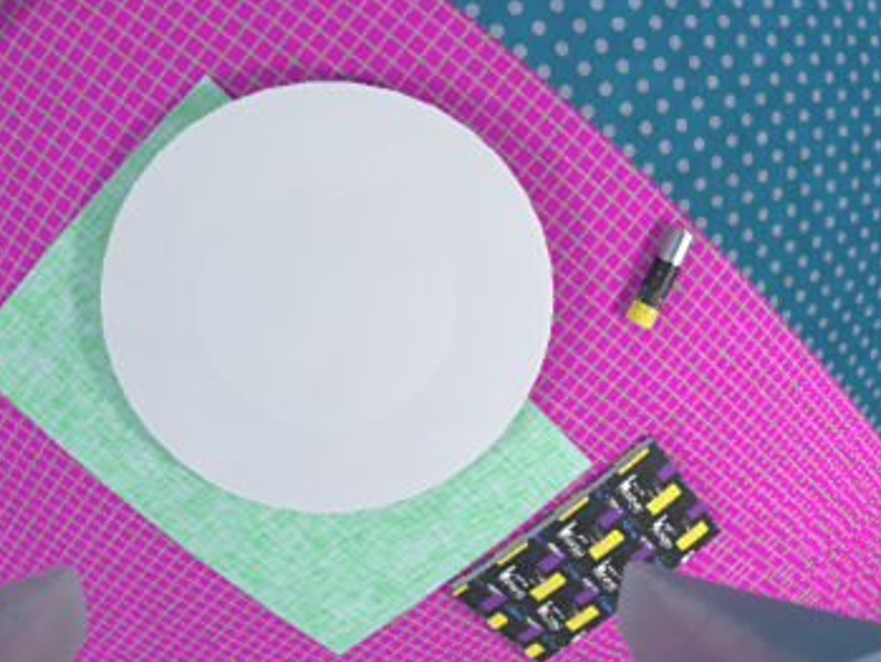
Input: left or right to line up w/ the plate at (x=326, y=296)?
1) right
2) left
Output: 2
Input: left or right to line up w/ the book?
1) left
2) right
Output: 2
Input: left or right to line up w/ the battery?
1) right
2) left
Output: 1
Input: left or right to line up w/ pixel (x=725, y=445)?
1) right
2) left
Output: 1
